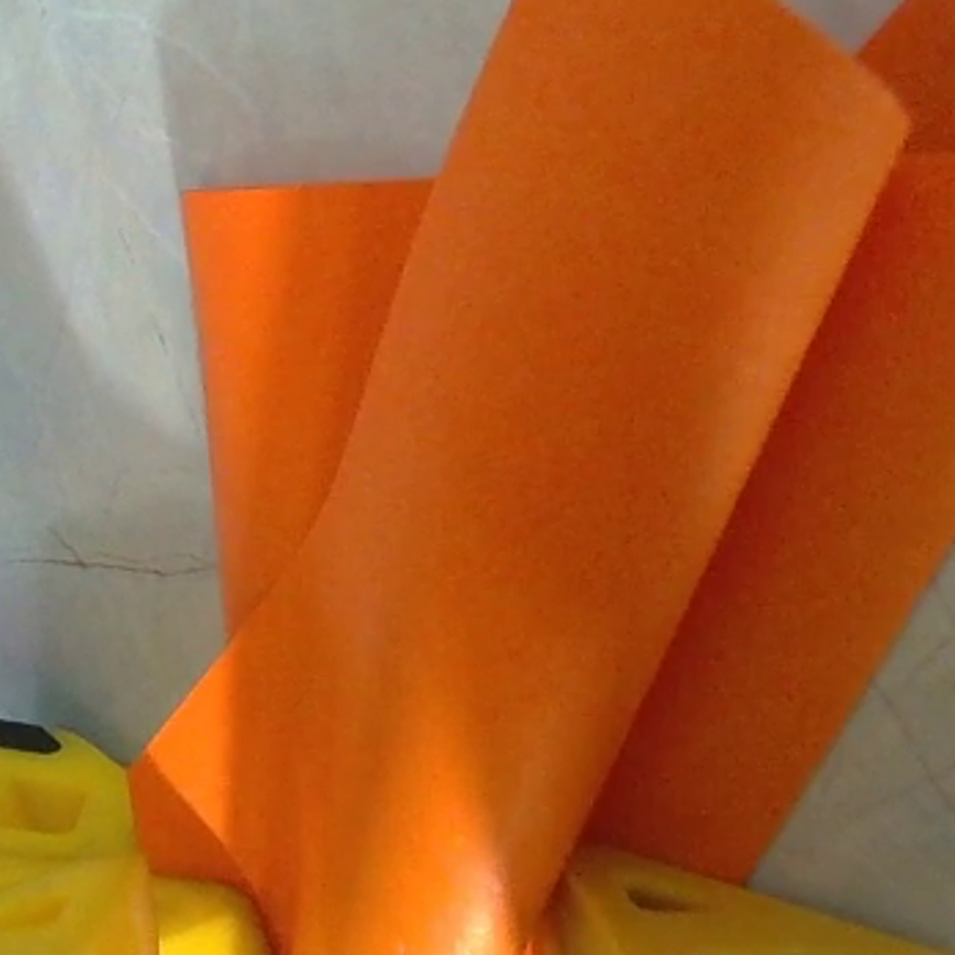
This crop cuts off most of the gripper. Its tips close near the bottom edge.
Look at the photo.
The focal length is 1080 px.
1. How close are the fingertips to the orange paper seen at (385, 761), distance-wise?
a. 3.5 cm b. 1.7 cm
b
